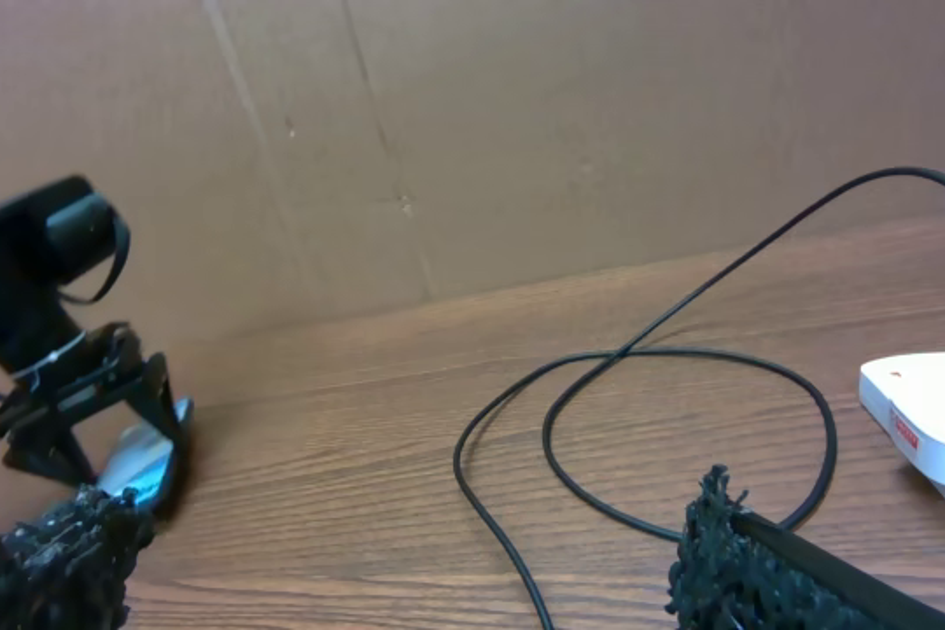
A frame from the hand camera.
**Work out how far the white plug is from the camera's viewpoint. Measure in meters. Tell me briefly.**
About 0.294m from the camera.

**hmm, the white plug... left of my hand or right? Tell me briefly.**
That's right.

